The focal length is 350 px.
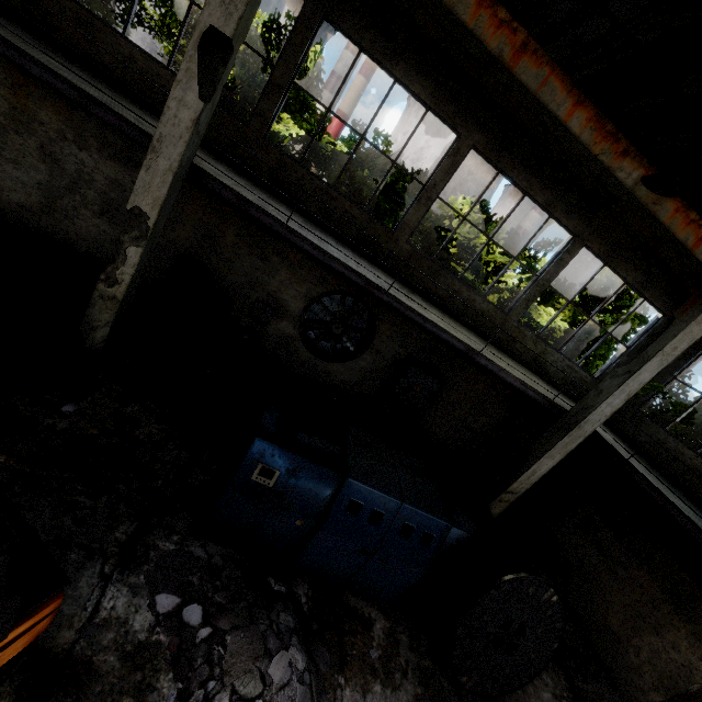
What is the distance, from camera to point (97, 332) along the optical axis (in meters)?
6.55

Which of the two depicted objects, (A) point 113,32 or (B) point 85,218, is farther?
(B) point 85,218

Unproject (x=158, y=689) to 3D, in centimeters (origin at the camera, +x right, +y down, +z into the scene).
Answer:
(-203, 356, 369)

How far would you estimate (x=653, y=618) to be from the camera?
26.2 feet

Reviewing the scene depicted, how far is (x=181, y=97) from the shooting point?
5.09m

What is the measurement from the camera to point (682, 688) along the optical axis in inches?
280

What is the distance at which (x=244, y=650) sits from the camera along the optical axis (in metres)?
4.04

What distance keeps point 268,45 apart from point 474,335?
15727 mm

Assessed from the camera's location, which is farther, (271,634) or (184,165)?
(184,165)

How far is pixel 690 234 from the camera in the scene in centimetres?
635

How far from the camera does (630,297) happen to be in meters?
20.1

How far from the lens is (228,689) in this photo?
3799 millimetres

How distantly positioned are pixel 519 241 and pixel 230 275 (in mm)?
12871

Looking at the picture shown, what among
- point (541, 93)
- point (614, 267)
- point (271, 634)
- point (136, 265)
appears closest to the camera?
point (271, 634)

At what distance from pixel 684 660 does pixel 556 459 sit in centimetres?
443

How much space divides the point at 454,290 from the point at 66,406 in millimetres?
8831

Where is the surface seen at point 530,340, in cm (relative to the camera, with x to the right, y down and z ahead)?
(536, -31, 1049)

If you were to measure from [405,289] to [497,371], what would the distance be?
3.02 meters

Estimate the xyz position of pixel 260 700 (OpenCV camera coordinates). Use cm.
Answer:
(-99, 383, 384)

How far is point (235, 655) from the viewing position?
3.99 metres

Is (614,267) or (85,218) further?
(614,267)

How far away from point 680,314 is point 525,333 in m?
3.49

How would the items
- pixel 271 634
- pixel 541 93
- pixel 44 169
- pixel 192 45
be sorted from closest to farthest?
pixel 271 634 → pixel 192 45 → pixel 541 93 → pixel 44 169
